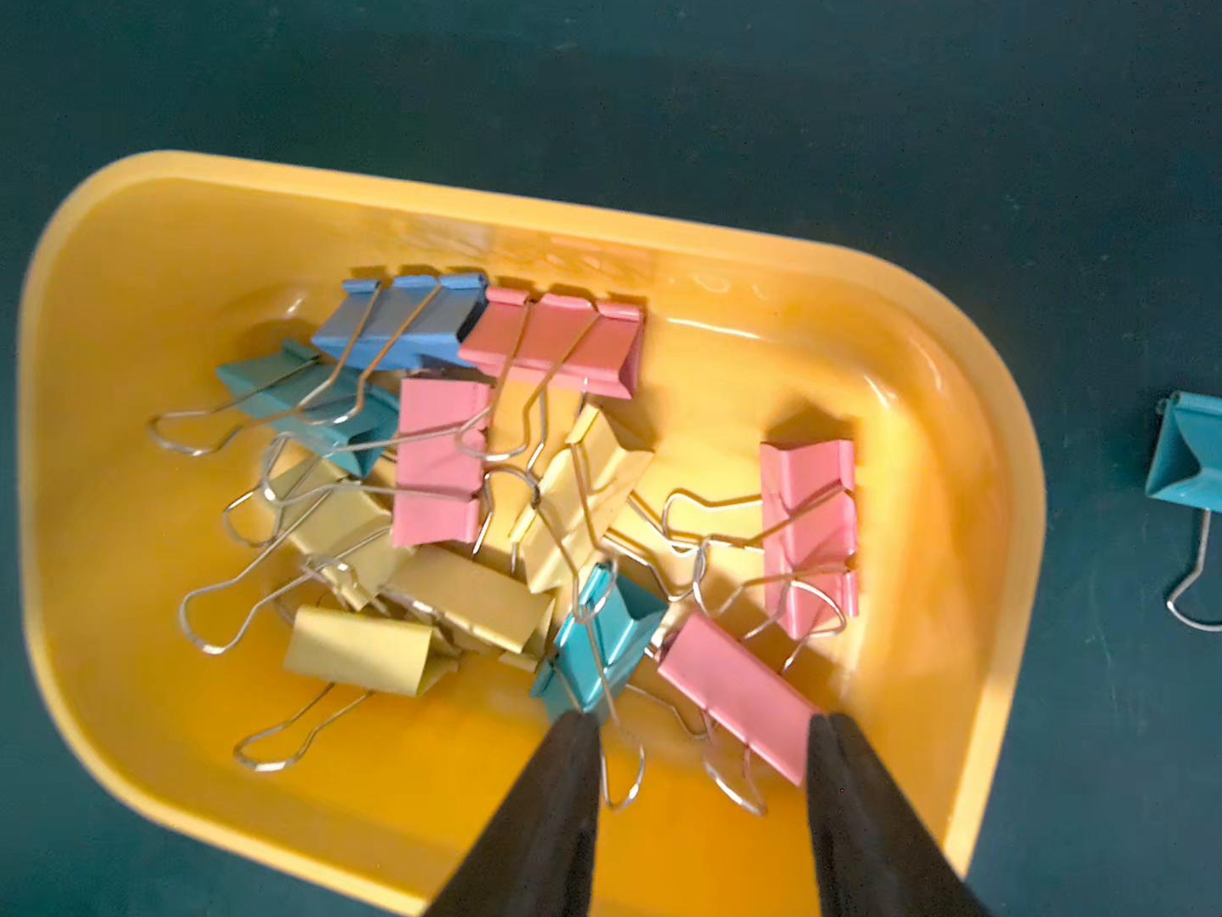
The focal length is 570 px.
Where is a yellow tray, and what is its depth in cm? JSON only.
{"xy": [193, 257], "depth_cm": 16.5}
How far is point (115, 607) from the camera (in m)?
0.163
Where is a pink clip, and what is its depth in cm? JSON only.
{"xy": [437, 470], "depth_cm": 18.6}
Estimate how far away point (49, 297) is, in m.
0.140
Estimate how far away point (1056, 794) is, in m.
0.178
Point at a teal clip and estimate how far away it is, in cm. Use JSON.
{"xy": [625, 609], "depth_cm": 17.7}
